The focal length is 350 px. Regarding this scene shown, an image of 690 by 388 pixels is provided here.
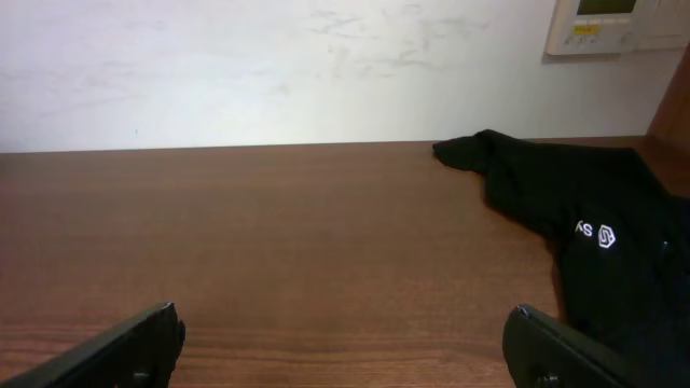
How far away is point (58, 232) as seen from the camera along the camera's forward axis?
41.5cm

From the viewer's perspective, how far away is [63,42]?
1.748 ft

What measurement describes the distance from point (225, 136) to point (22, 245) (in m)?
0.315

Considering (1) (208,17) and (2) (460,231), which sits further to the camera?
(1) (208,17)

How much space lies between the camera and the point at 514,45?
0.540m

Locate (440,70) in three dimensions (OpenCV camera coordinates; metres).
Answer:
(0.158, -0.196, 0.558)

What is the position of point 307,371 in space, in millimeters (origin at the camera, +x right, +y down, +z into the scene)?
(-25, 131, 255)

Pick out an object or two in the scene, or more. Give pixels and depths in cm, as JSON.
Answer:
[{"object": "white wall panel", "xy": [613, 25], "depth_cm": 51.8}]

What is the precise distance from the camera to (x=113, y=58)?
0.545 meters

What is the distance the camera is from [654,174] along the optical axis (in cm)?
50.2

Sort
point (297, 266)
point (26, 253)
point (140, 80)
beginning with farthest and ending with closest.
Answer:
point (140, 80), point (26, 253), point (297, 266)

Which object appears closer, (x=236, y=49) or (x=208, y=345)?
(x=208, y=345)

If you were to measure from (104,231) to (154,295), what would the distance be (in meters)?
0.150

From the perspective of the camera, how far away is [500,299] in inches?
12.13

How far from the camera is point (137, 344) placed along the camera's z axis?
0.248 ft

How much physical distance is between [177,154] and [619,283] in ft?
2.027

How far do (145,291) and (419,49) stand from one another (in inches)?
19.30

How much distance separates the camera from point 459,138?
1.940 feet
